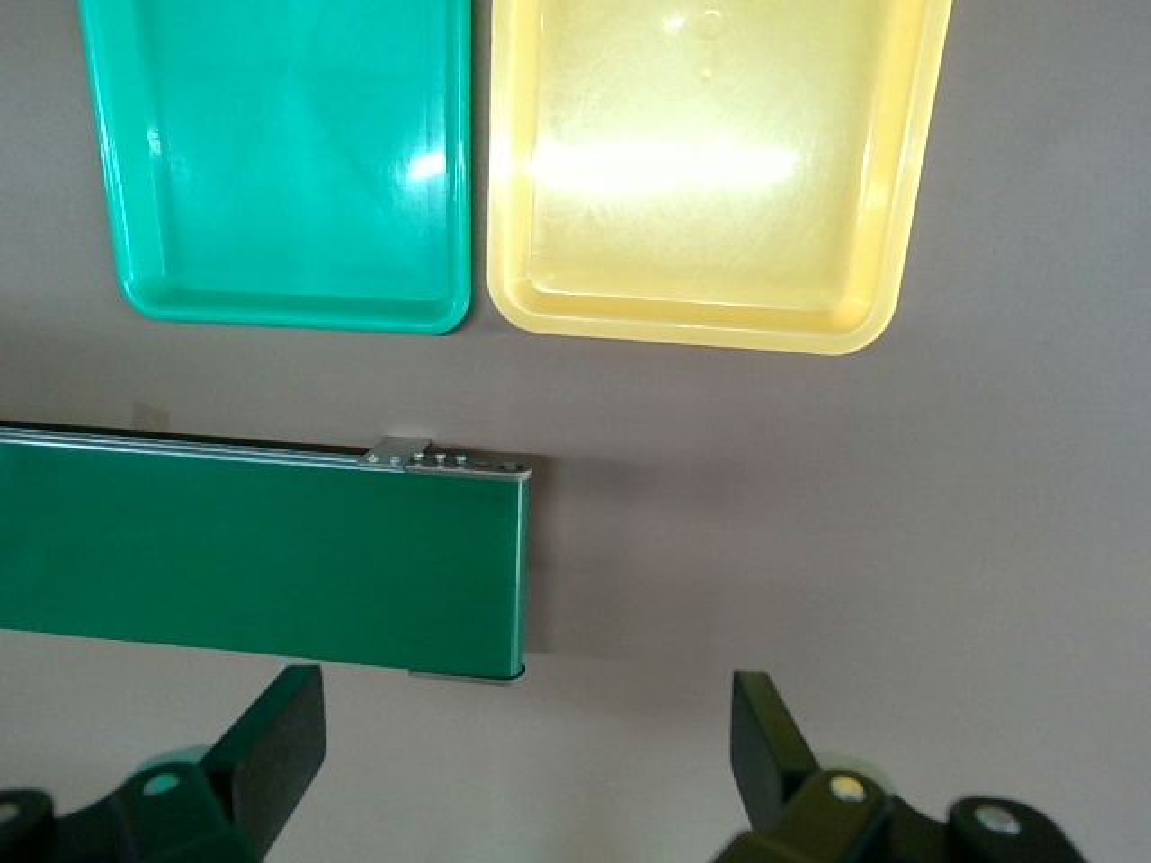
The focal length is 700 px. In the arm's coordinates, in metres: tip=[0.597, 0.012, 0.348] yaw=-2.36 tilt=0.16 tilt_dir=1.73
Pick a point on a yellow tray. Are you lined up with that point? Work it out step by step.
Yellow tray: at (705, 162)
Spot straight below the gripper: (604, 399)
Gap right in the image ~ 0.068 m
Gap up in the image ~ 0.158 m
Image right, in the arm's axes = (cos(yaw), sin(yaw)) = (cos(-2.36), sin(-2.36)) = (-0.710, -0.704)
Image up, in the arm's axes = (-sin(yaw), cos(yaw)) = (0.704, -0.710)
Move = gap right * image right + gap up * image up = 0.068 * (-0.710, -0.704) + 0.158 * (0.704, -0.710) = (0.063, -0.160) m
Target = tip + move = (0.597, 0.012) + (0.063, -0.160) = (0.660, -0.148) m
Distance to move = sqrt(0.063**2 + (-0.160)**2) = 0.172 m
Lined up (within 0.02 m)? 0.172 >= 0.02, so no
